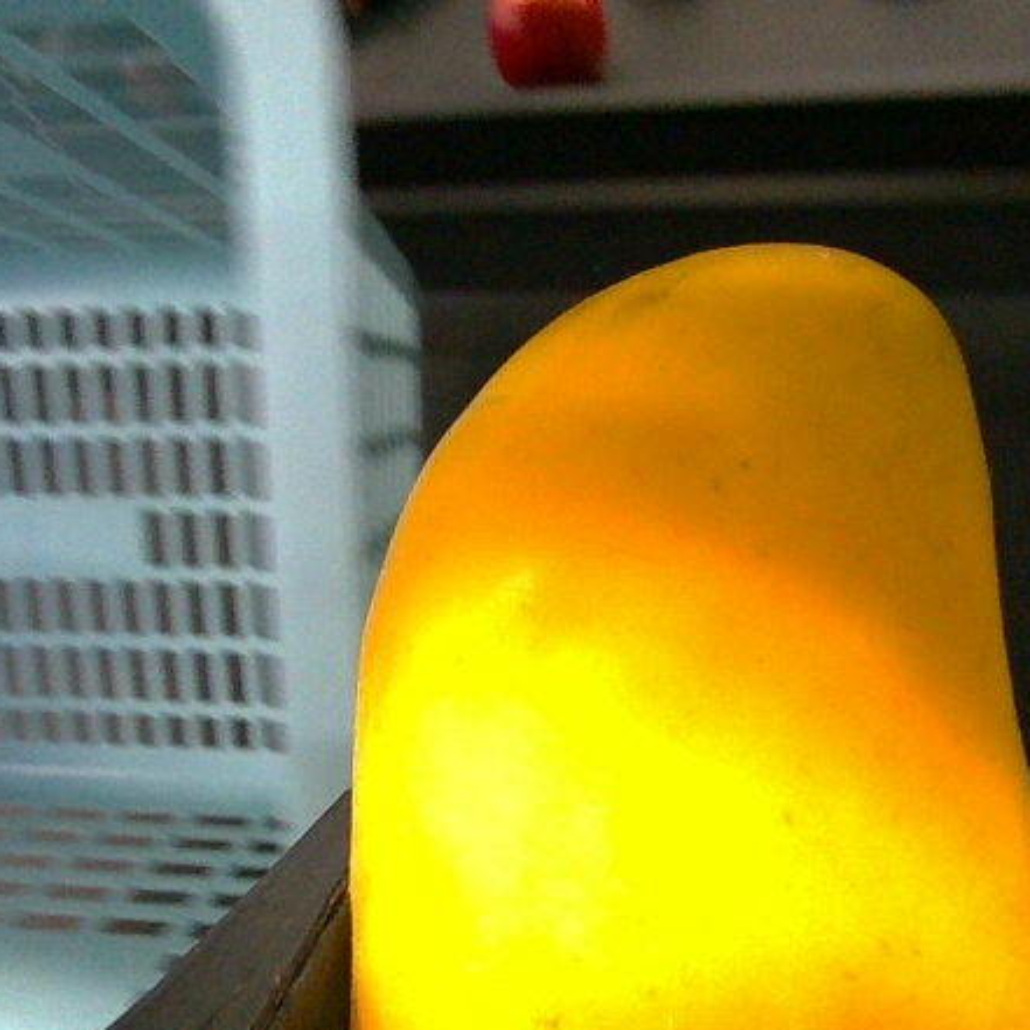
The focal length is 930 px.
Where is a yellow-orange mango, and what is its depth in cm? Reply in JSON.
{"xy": [701, 750], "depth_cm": 6.4}
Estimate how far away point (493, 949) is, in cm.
6.3
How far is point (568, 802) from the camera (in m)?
0.064
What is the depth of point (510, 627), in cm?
6.7
